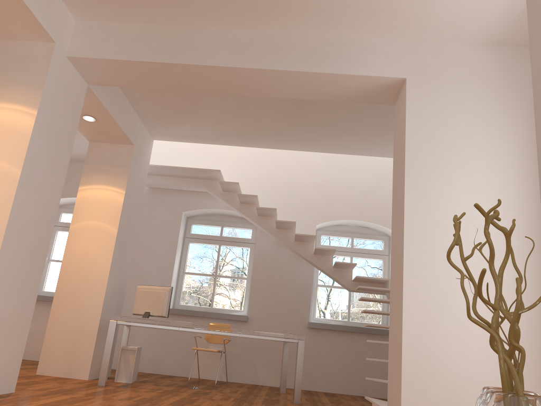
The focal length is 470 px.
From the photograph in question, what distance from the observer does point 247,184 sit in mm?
8148

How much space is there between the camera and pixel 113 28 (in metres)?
4.46

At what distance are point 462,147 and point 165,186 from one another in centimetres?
492

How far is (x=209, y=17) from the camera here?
427 centimetres

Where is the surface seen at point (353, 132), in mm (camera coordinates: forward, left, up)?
(6209, -1103, 935)

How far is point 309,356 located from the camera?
727 cm

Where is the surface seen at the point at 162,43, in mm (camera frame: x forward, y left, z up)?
(4396, 1014, 1500)

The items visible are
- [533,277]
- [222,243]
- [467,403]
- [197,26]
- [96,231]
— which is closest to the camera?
[467,403]

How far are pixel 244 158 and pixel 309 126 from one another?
2.34m

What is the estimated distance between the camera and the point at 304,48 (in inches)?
170

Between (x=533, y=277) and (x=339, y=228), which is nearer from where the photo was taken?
(x=533, y=277)

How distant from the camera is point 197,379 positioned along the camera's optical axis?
709 centimetres

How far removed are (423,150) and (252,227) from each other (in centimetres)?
466

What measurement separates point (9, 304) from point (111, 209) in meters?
2.36

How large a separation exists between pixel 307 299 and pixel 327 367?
1.07 metres

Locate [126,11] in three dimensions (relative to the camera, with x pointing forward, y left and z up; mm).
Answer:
(4314, 1326, 1759)

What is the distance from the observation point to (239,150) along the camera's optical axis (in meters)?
8.34

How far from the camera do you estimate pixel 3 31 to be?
13.5 feet

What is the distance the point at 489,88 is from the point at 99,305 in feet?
16.0

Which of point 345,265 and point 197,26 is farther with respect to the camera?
point 345,265

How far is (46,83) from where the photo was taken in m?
4.10

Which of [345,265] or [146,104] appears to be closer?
[146,104]

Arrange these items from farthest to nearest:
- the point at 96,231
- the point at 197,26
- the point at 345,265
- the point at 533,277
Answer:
1. the point at 345,265
2. the point at 96,231
3. the point at 197,26
4. the point at 533,277
